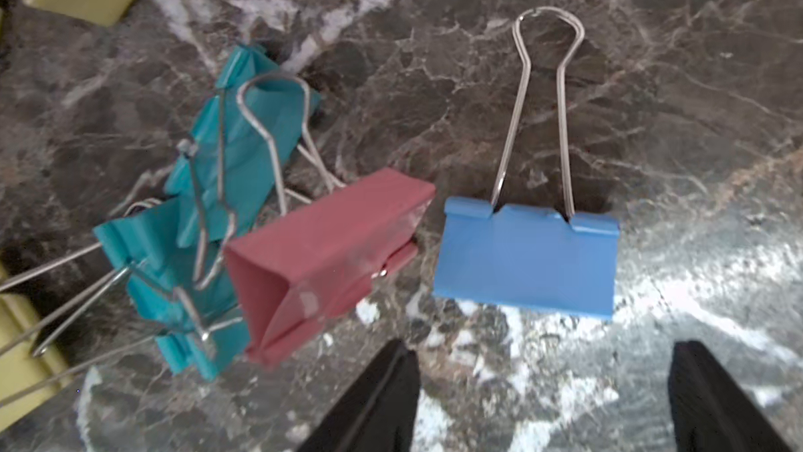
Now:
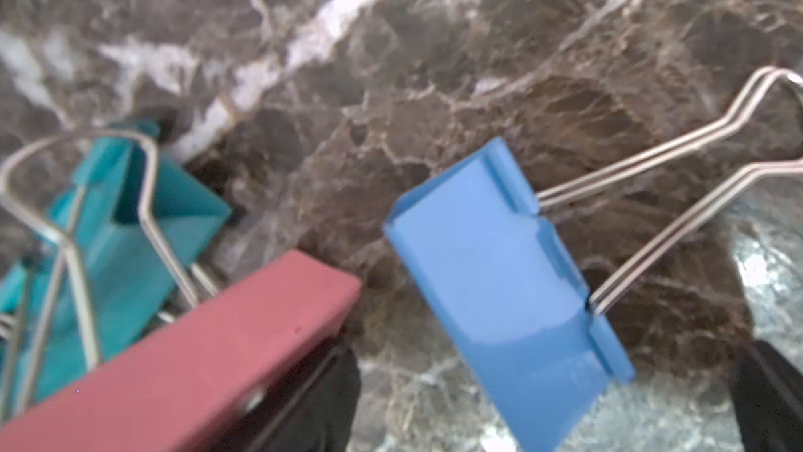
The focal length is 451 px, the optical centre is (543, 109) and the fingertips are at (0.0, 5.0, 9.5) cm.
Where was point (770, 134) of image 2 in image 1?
[687, 56]
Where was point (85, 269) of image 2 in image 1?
[224, 157]
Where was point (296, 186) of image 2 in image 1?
[362, 97]
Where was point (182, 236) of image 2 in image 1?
[282, 134]
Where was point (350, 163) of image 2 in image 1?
[400, 80]
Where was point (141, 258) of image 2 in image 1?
[258, 151]
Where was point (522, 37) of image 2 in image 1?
out of view
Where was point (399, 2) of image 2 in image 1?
out of view
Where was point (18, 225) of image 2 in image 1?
[164, 129]
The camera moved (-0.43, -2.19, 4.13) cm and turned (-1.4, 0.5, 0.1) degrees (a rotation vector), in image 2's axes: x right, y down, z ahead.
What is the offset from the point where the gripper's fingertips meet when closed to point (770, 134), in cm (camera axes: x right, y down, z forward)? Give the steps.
Match in image 1: (687, 56)
Lens distortion: small
Without the rotation = (687, 56) rotated by (1.4, -0.5, -0.1) degrees = (683, 45)
Parallax in y = 45 - 134 = -89 px
Pixels from centre = 45 - 109 = -64 px
Depth = (focal length · move down - pixels from centre · move ahead) / parallax = (451 · (-2.19) - (-64) · 4.13) / (-89) = (-987.69 - (-264.32)) / (-89) = -723.37 / (-89) = 8.1 cm
Right of the camera = (x - centre x) · depth / focal length = (770 - 543) · 8.1 / 451 = 4.1 cm
Down from the camera = (y - centre y) · depth / focal length = (134 - 109) · 8.1 / 451 = 0.4 cm
From the fingertips = (right, down, depth) - fingertips = (4.1, 0.4, 8.1) - (0.0, 5.0, 9.5) = (4.1, -4.6, -1.4) cm
Between the fingers? no
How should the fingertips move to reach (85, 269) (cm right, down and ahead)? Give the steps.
Match in image 1: (224, 157)
Lens distortion: small
Without the rotation = (224, 157) rotated by (1.4, -0.5, -0.1) degrees = (219, 147)
Parallax in x = 219 - 85 = 134 px
Pixels from centre = 219 - 543 = -324 px
Depth = (focal length · move right - pixels from centre · move ahead) / parallax = (451 · (-0.43) - (-324) · 4.13) / 134 = (-193.93 - (-1338.12)) / 134 = 1144.19 / 134 = 8.5 cm
Right of the camera = (x - centre x) · depth / focal length = (85 - 543) · 8.5 / 451 = -8.6 cm
Down from the camera = (y - centre y) · depth / focal length = (269 - 109) · 8.5 / 451 = 3.0 cm
From the fingertips = (right, down, depth) - fingertips = (-8.6, 3.0, 8.5) - (0.0, 5.0, 9.5) = (-8.6, -2.0, -1.0) cm
Between the fingers? no
